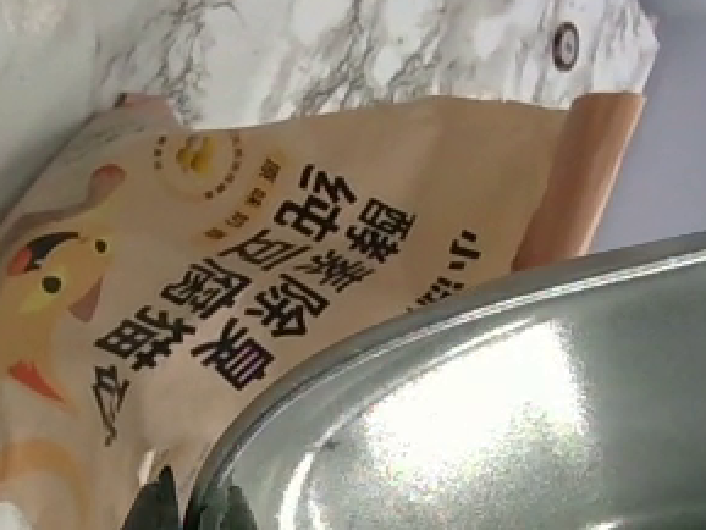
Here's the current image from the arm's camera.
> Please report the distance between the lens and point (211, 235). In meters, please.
0.376
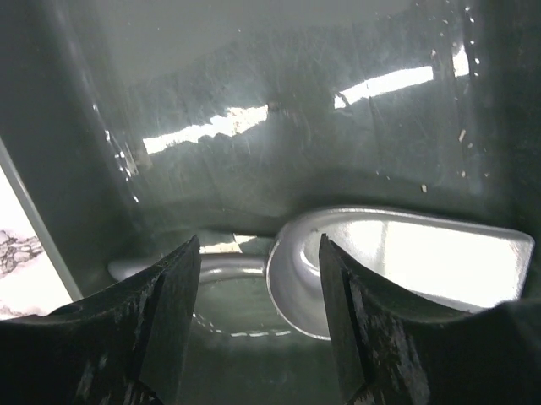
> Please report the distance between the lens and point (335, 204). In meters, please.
0.207
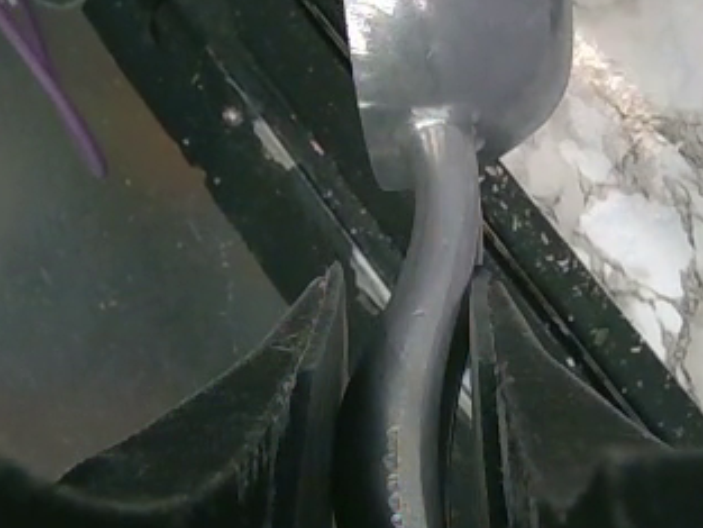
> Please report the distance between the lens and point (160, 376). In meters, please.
0.601
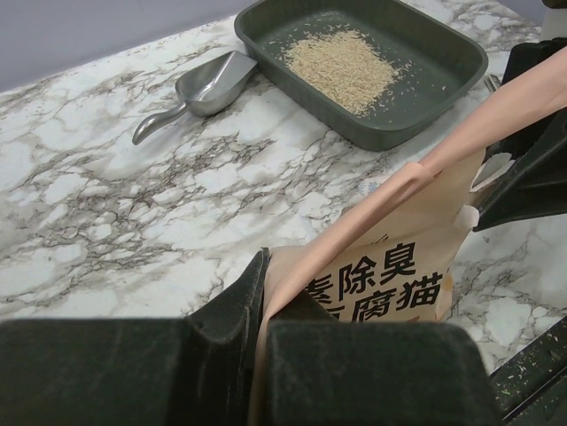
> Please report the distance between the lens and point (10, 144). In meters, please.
0.506
